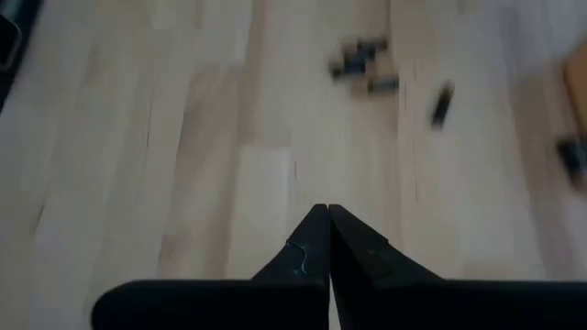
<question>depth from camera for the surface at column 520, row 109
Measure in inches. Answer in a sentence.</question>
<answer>The surface at column 520, row 109 sits 10.8 inches from the camera.</answer>
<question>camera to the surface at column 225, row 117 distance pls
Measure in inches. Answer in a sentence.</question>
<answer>From the viewpoint of this photo, the surface at column 225, row 117 is 10.0 inches away.</answer>
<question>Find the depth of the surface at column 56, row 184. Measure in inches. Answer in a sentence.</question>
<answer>The surface at column 56, row 184 sits 9.1 inches from the camera.</answer>
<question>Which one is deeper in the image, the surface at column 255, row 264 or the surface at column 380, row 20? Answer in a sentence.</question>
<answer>Of the surface at column 380, row 20 and the surface at column 255, row 264, the camera is farther from the surface at column 380, row 20.</answer>
